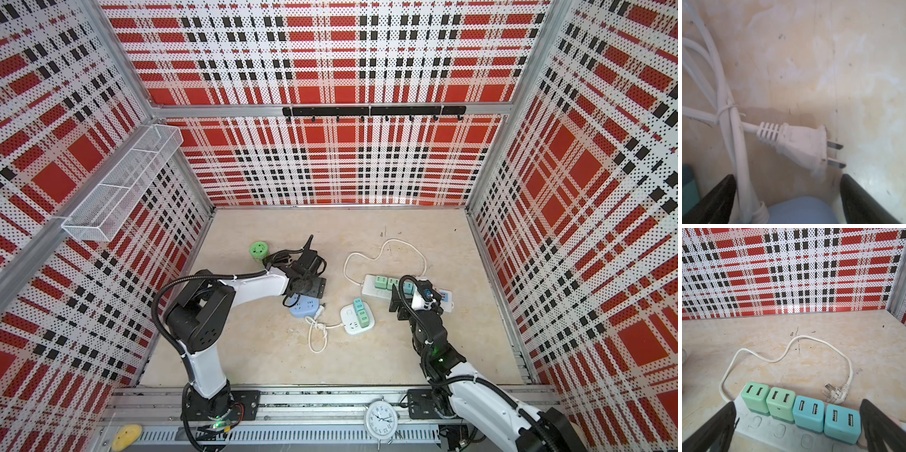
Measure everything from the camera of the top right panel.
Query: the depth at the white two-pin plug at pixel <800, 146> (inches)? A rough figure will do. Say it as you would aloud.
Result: Three inches
